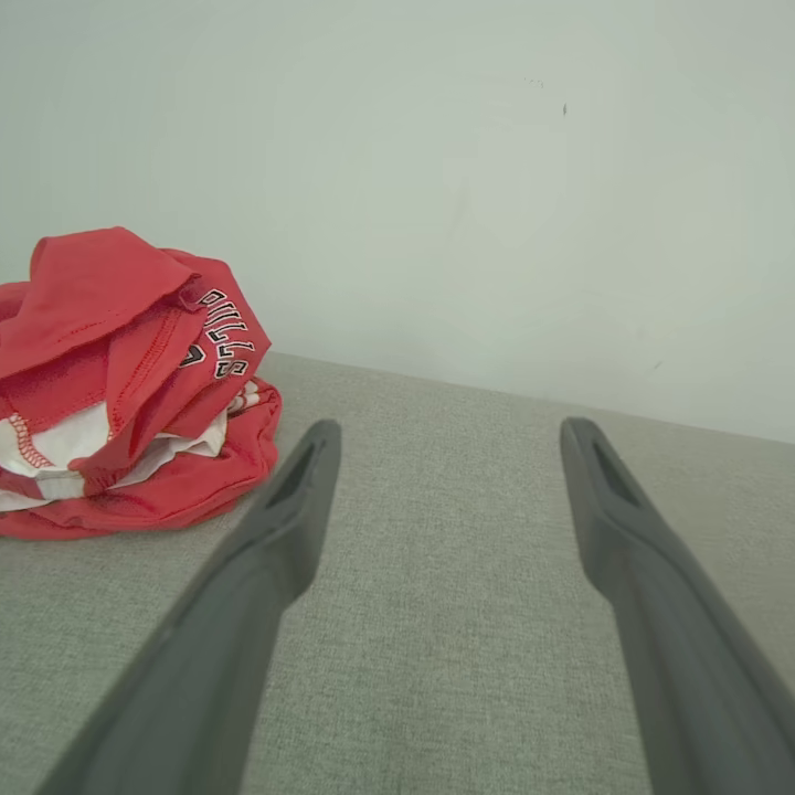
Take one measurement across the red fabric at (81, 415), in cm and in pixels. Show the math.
Real size: about 15.1 cm
Edges: (62, 237), (94, 534)
Apparent size = sqrt((94 - 62)^2 + (534 - 237)^2) = 299 px
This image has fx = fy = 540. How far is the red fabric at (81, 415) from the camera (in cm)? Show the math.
Depth = focal length * real size / apparent size = 540 * 15.1 / 299 = 27.3 cm
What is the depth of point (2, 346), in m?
0.23
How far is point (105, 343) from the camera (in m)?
0.26
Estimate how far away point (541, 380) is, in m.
0.65
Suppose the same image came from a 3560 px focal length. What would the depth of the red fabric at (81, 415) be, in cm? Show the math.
Depth = focal length * real size / apparent size = 3560 * 15.1 / 299 = 179.8 cm
